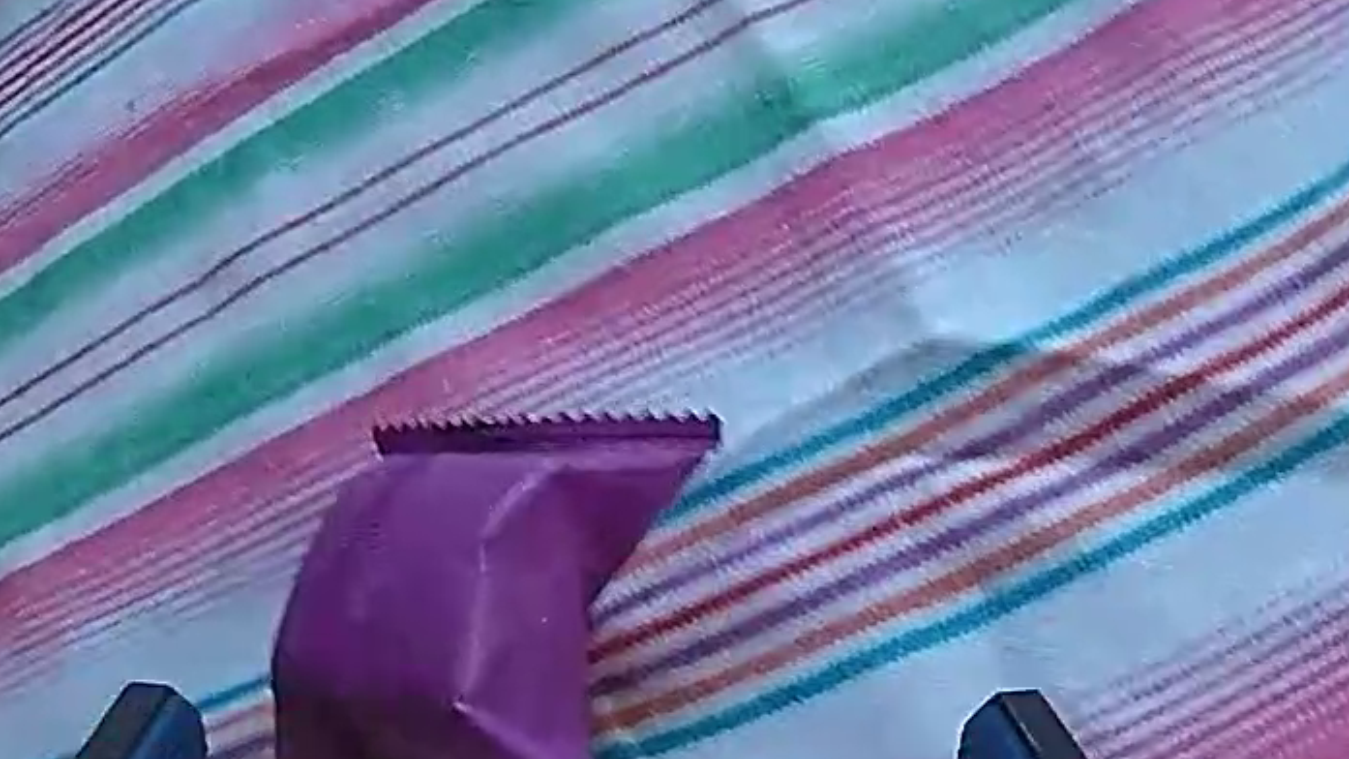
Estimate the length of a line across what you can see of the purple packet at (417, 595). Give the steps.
True size ≈ 3.8 cm
Endpoints: (302, 559), (588, 649)
Apparent size = √((588 - 302)² + (649 - 559)²) = 300 px
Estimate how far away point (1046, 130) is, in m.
0.164
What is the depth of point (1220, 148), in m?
0.151
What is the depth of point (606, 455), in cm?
14.5
